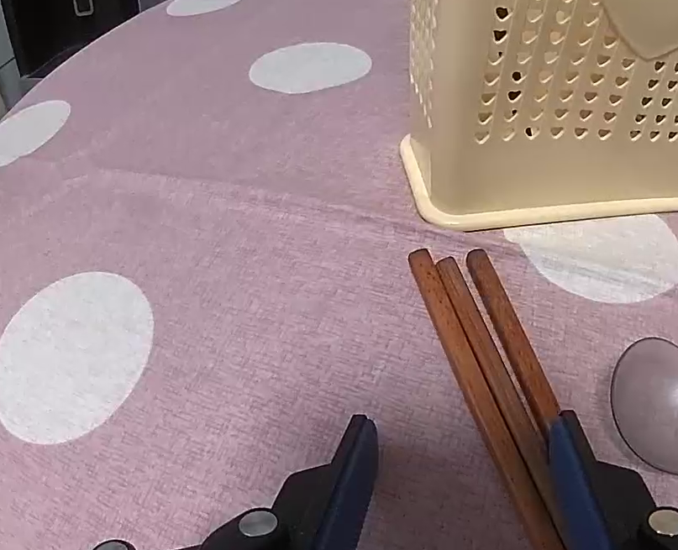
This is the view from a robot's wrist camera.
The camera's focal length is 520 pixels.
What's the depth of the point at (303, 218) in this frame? approximately 7 inches
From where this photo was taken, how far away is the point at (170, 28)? approximately 14 inches
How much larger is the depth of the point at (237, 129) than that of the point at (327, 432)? approximately 4 inches
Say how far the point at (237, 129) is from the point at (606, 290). approximately 7 inches
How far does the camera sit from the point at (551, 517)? approximately 4 inches
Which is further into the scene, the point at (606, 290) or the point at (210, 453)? the point at (606, 290)
